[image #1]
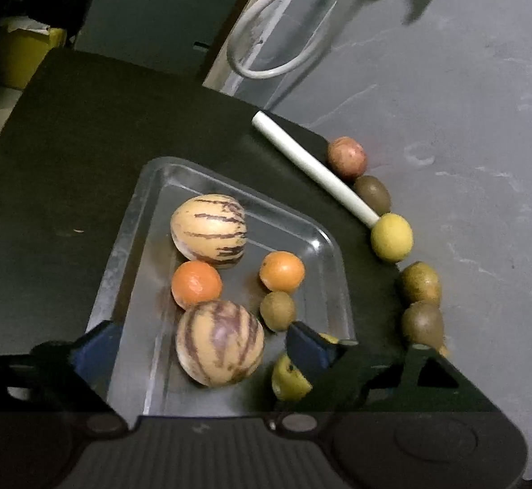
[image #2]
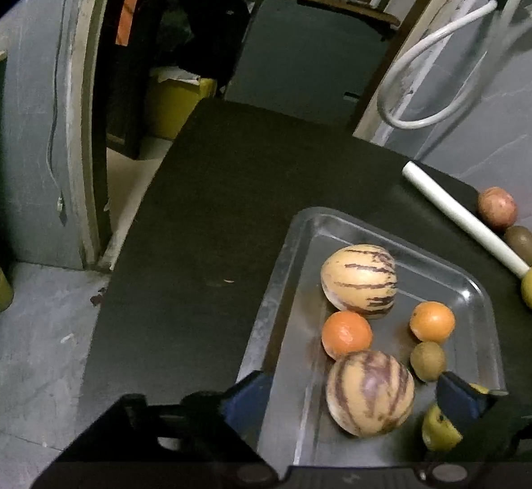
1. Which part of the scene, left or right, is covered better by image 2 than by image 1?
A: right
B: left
B
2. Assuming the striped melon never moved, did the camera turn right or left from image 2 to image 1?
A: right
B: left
A
